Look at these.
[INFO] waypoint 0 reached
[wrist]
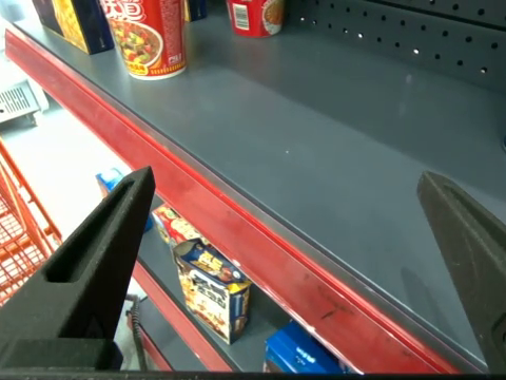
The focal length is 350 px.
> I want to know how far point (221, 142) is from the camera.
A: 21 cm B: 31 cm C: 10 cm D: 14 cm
B
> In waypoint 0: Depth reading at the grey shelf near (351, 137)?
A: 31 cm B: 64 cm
A
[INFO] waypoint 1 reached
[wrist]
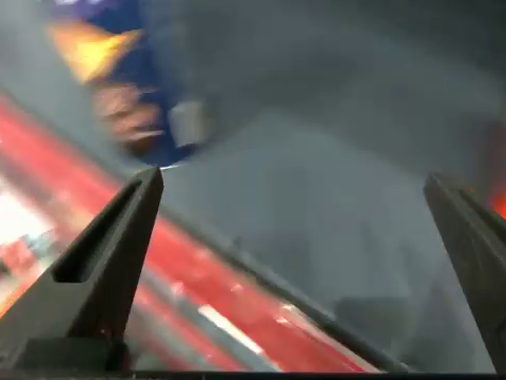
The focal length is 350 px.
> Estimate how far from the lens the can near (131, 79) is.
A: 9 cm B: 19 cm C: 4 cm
B
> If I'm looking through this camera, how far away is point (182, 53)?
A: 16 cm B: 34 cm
B
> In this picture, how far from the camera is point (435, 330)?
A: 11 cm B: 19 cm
B
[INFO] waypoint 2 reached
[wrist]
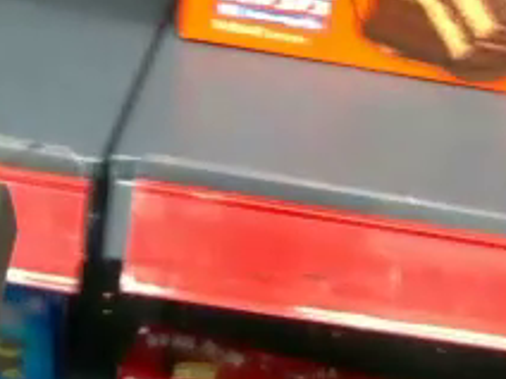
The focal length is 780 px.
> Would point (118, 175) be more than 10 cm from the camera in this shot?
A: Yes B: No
A
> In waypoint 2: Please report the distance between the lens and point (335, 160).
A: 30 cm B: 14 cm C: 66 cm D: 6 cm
A
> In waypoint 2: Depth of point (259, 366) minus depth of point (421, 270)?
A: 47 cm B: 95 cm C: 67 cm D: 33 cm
D
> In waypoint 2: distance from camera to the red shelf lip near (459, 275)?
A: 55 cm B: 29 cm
B
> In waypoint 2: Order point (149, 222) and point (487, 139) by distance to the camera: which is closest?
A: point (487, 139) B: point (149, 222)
B
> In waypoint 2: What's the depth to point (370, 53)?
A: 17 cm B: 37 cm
B
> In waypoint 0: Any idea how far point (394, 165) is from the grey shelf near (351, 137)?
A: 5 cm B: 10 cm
A
